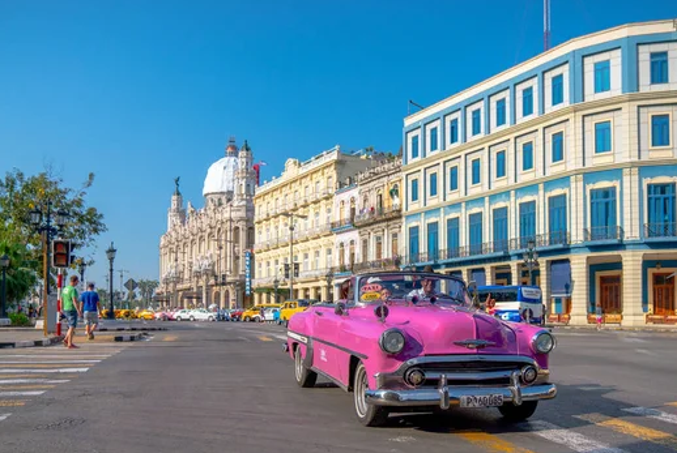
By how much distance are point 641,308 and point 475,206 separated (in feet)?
47.8

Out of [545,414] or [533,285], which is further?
[533,285]

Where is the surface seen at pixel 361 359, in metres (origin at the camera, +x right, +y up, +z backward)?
(0.23, -1.32, -7.15)

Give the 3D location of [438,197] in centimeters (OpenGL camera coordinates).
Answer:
(756, 217, -5491)

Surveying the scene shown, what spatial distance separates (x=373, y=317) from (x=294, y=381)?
13.4 ft

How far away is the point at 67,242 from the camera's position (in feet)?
70.4

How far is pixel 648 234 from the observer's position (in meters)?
39.9

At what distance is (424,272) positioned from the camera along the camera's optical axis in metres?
9.22

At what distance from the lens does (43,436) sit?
22.1ft

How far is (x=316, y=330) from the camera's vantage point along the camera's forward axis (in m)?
9.34

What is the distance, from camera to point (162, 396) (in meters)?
9.54

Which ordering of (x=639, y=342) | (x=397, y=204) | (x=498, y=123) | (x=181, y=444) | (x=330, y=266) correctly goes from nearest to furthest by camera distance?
(x=181, y=444)
(x=639, y=342)
(x=498, y=123)
(x=397, y=204)
(x=330, y=266)

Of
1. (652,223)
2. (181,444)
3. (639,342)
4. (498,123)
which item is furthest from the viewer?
(498,123)

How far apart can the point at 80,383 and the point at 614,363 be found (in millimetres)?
10600

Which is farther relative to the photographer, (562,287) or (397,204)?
(397,204)

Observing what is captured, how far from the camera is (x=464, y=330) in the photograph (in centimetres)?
681

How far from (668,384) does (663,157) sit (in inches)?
1262

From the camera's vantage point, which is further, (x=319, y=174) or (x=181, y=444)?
(x=319, y=174)

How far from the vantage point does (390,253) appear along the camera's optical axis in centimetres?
6171

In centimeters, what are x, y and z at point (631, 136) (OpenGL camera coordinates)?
(1625, 499, -4035)

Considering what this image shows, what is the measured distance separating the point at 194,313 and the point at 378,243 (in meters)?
20.7

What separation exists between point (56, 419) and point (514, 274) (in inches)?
1660

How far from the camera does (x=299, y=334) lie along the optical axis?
1039 centimetres
